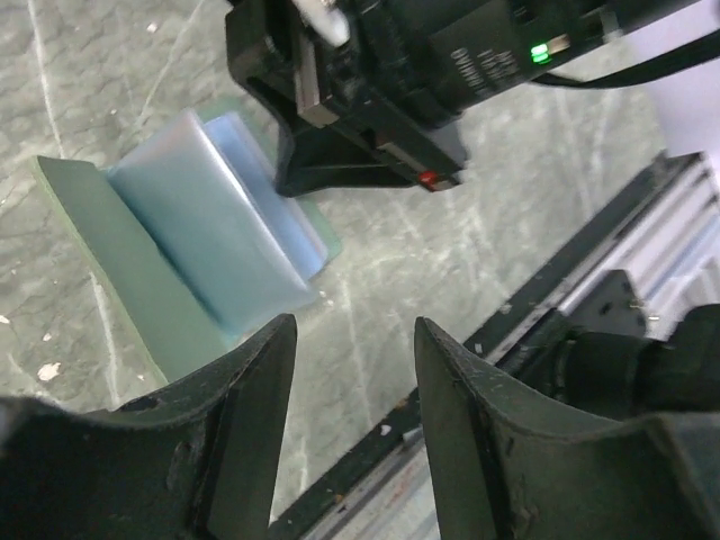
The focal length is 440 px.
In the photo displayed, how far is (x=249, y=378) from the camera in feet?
0.303

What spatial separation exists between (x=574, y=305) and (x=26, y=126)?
0.372 metres

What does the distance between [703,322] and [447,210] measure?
164 millimetres

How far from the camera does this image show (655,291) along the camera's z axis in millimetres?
410

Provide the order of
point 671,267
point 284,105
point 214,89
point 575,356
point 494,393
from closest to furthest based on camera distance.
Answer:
point 494,393
point 284,105
point 214,89
point 575,356
point 671,267

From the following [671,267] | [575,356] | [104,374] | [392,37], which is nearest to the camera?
[392,37]

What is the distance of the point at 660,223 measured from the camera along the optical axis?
16.58 inches

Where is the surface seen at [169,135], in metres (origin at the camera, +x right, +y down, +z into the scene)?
(-0.079, -0.057, 0.182)

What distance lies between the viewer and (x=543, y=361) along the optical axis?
32.7cm

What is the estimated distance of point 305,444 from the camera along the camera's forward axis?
250mm

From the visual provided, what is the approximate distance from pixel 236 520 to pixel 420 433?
0.232 meters

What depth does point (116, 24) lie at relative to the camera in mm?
211

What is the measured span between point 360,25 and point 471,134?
21.6cm

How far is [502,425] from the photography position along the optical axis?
6.8 cm

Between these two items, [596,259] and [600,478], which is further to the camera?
[596,259]

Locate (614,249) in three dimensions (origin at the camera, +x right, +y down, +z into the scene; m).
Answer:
(0.230, -0.021, 0.393)

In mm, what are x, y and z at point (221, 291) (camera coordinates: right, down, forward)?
(-66, 9, 210)

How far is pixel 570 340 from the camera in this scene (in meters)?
0.334

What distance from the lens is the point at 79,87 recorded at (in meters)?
0.203

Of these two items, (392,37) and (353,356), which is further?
(353,356)

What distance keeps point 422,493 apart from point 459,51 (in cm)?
26.5

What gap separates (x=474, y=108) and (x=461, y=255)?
0.351 ft

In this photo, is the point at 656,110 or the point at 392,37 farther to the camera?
the point at 656,110
